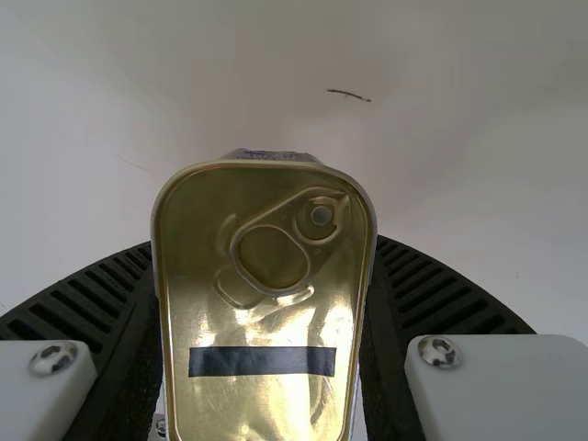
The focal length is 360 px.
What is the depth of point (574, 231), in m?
0.198
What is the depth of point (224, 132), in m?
0.199
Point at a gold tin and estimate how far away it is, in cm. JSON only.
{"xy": [261, 322], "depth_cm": 9.1}
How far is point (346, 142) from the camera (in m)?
0.194
